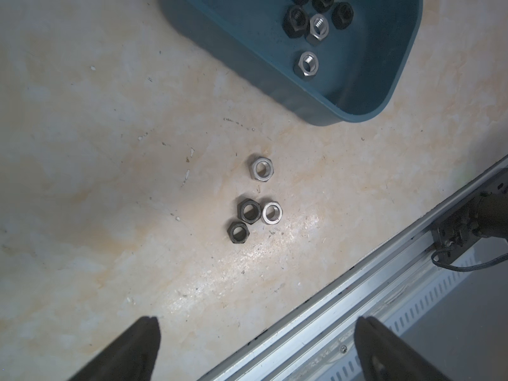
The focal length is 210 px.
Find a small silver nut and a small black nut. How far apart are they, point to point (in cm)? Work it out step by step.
Small silver nut: pixel (318, 21), depth: about 23.3 cm
Small black nut: pixel (295, 25), depth: about 22.1 cm
Difference across the image: about 3.1 cm
Depth difference = 23.3 - 22.1 = 1.2 cm
Total distance = sqrt(difference across the image^2 + depth difference^2) = sqrt(3.1^2 + 1.2^2) = 3.3 cm
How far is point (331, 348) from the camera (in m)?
0.282
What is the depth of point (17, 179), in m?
0.176
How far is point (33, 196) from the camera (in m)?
0.180
